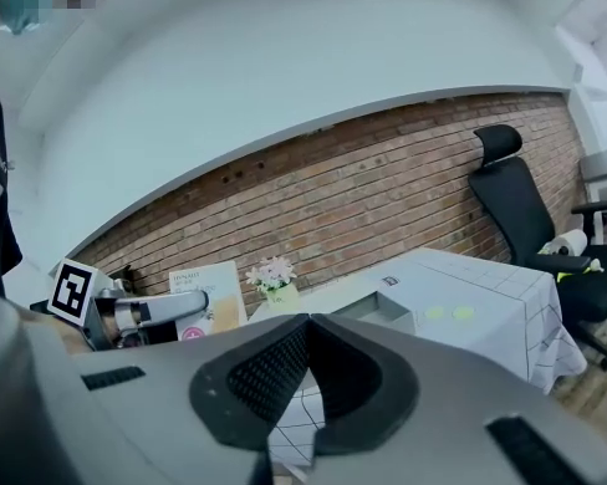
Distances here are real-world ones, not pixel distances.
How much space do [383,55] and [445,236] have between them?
953 mm

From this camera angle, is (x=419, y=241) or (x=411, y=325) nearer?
(x=411, y=325)

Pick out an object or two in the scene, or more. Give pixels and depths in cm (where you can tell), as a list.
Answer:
- open box (384, 310): 41.5 cm
- bandage box (209, 291): 22.1 cm
- table (490, 296)
- chair (528, 209)

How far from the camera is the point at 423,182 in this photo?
30.68 inches

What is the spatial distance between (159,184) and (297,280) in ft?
2.707

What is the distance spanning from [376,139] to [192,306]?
3.097ft

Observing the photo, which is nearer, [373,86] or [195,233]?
[373,86]

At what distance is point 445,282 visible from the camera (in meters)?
0.431

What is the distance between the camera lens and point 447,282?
429 millimetres

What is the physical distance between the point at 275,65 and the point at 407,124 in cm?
71.8

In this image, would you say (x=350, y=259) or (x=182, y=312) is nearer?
(x=182, y=312)

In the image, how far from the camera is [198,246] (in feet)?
2.996

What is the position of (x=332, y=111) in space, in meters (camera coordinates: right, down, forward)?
(0.122, -0.544, 0.669)

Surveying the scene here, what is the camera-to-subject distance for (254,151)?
788mm

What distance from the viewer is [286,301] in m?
0.733

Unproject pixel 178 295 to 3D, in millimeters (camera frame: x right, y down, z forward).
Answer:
(-144, 64, 194)

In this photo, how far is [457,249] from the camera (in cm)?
78.2

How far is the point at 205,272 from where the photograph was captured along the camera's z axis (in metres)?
0.226
